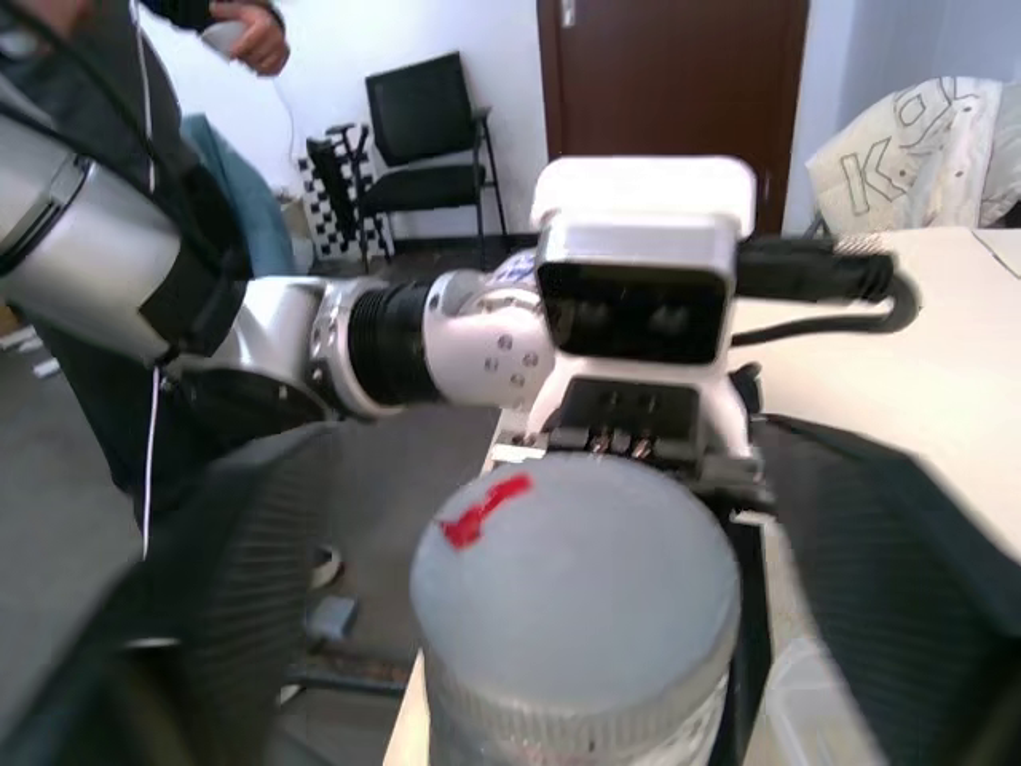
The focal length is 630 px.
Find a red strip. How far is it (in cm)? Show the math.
Location: (463, 533)
Endpoints: (448, 538), (531, 482)
Size in the image = √((531 − 448)² + (538 − 482)²) = 100 px
Actual size ≈ 1.5 cm
Distance = focal length × actual size / size in the image = 630 × 1.5 / 100 = 9.4 cm
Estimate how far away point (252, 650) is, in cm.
6.7
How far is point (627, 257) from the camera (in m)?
0.134
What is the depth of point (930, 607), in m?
0.063
